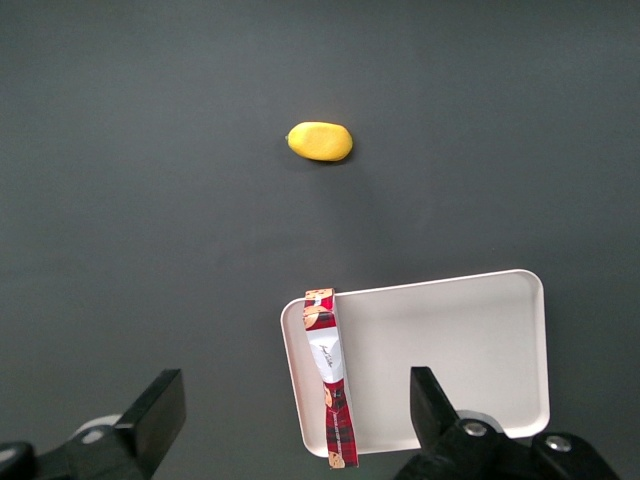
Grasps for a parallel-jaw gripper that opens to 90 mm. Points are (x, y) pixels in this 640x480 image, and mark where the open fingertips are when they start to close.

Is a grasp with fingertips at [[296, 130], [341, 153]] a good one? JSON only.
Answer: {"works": false, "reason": "too_narrow"}

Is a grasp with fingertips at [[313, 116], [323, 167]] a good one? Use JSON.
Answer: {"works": true}

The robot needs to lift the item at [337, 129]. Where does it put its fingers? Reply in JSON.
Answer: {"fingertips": [[319, 167], [323, 116]]}

